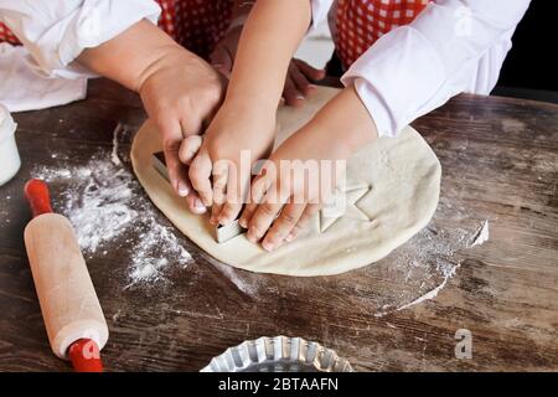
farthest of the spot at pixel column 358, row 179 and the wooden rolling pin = spot at pixel column 358, row 179
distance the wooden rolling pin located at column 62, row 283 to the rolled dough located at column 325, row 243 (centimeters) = 26
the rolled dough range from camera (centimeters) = 90
